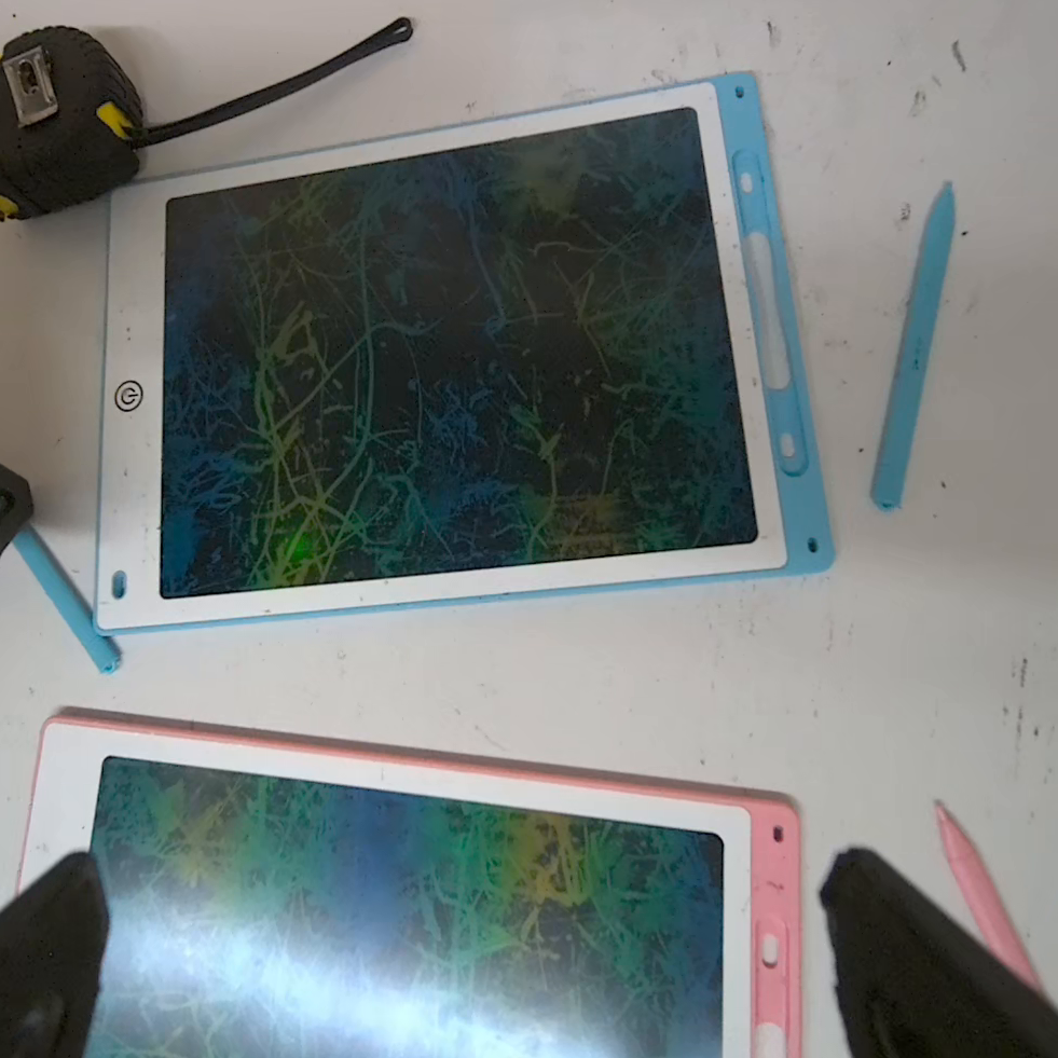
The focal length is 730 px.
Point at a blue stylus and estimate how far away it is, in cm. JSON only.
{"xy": [911, 367], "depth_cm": 26.1}
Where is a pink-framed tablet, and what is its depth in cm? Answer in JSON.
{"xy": [423, 946], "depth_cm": 25.0}
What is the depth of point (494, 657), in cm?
26.7
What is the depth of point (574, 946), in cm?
24.2
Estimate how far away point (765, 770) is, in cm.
24.6
